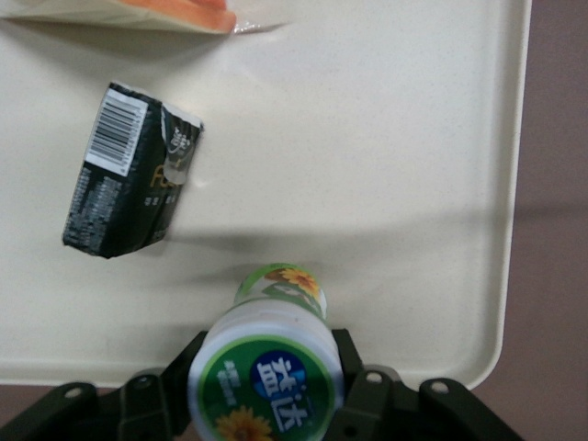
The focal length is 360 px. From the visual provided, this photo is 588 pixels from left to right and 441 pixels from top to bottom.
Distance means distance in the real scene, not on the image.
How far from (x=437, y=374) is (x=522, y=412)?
0.190 feet

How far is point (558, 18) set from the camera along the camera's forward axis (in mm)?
185

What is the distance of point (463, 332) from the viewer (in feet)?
0.67

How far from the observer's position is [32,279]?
216 millimetres

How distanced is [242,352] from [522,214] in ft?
0.57

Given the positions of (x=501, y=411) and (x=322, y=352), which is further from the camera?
(x=501, y=411)

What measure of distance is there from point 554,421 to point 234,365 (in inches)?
8.33

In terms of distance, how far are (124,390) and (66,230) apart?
8.5cm

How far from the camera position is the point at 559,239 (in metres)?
0.20

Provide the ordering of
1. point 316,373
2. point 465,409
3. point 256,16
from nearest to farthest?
point 465,409 < point 316,373 < point 256,16

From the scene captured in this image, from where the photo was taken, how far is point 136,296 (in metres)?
0.21

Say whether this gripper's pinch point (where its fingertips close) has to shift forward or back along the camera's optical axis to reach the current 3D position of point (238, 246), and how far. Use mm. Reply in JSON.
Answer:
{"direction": "forward", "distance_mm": 52}

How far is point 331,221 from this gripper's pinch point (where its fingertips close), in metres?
0.08

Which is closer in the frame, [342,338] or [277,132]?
[342,338]

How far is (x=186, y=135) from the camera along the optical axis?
0.578 ft

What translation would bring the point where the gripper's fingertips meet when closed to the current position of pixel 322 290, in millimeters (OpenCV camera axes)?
(24, -13, 52)

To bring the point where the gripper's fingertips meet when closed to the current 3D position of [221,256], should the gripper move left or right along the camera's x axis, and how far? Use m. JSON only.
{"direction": "left", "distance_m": 0.035}

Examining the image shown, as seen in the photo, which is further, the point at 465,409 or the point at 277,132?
the point at 277,132

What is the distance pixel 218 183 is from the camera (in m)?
0.20

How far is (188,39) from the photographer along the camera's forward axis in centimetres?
19.2

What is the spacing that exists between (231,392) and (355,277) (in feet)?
0.35

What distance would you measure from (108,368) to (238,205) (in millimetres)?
134

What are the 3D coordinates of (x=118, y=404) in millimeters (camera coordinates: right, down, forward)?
(-52, 53, 102)

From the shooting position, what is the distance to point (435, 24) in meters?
0.19

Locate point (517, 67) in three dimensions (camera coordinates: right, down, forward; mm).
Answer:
(116, -81, 185)

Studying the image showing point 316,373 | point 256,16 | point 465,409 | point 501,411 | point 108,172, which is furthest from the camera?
point 501,411

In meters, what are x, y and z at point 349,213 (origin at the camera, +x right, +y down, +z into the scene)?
(0.029, -0.004, 0.201)
